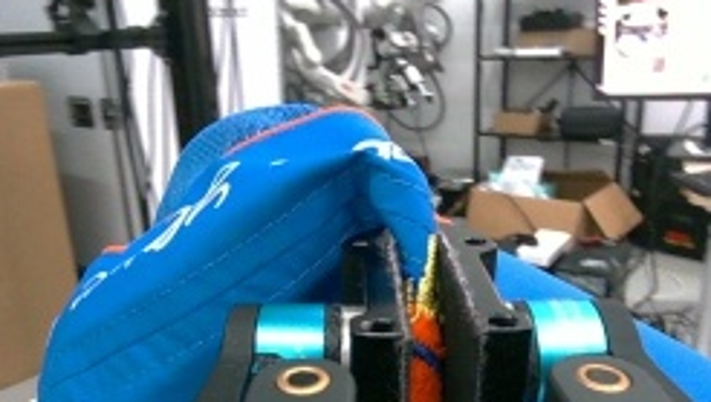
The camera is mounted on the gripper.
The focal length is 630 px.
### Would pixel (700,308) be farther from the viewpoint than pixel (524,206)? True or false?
False

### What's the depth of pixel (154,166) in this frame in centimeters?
140 centimetres

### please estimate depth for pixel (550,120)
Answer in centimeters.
312 centimetres

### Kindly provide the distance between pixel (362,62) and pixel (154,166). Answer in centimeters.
188 centimetres

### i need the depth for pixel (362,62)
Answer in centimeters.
312 centimetres

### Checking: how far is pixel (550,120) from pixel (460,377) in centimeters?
320 centimetres

